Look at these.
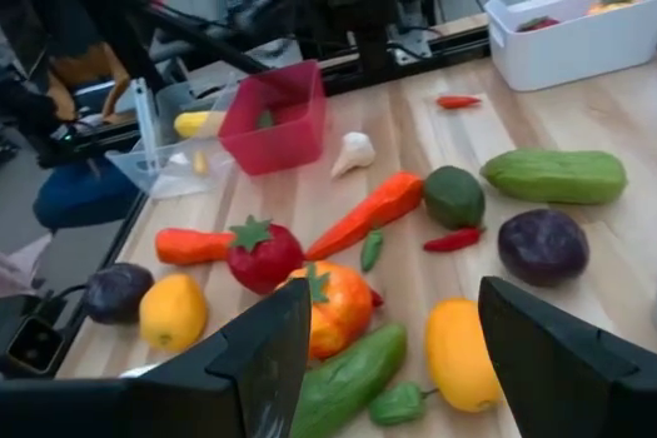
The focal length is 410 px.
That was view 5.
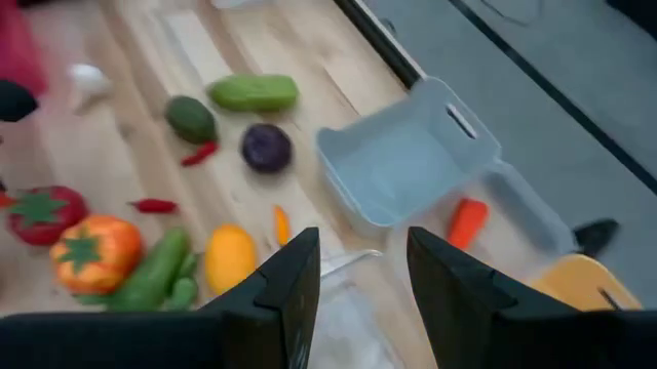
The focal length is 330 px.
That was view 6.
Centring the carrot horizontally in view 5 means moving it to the right.
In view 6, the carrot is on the right.
